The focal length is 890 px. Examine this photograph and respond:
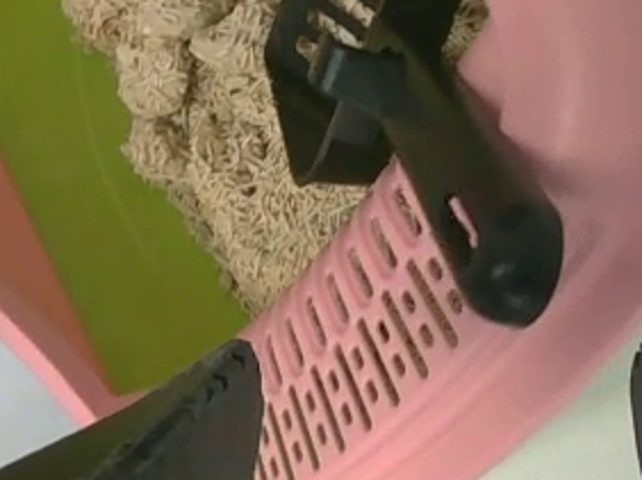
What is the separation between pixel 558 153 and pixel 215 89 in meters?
0.236

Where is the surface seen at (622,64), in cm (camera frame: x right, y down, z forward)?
(5.6, -3.3, 16.0)

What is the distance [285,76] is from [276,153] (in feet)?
0.108

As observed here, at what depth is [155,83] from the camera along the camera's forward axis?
379mm

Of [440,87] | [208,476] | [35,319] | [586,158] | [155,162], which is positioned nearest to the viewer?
[208,476]

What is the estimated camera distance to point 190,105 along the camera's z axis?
1.283 ft

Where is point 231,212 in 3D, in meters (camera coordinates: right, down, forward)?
(-0.035, -0.011, 0.361)

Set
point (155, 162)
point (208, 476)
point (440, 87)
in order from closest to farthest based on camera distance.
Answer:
point (208, 476) < point (440, 87) < point (155, 162)

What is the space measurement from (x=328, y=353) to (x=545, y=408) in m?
0.066

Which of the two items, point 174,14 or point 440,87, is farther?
point 174,14

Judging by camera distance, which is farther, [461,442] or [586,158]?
[461,442]

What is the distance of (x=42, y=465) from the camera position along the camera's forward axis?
9.8 cm

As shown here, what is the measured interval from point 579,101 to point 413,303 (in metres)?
0.074

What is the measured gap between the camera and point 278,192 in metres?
0.351

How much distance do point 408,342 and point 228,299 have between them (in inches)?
6.43

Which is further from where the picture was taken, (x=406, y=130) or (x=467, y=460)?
(x=467, y=460)

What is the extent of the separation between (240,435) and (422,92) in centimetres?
8.9

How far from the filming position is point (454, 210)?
0.161m

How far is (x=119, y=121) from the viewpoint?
0.424 m

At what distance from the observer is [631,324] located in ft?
0.599

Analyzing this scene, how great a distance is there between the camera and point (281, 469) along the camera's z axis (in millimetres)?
257

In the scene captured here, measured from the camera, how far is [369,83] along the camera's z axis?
20.8cm

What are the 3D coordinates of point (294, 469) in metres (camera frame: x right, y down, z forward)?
(-0.007, 0.065, 0.252)
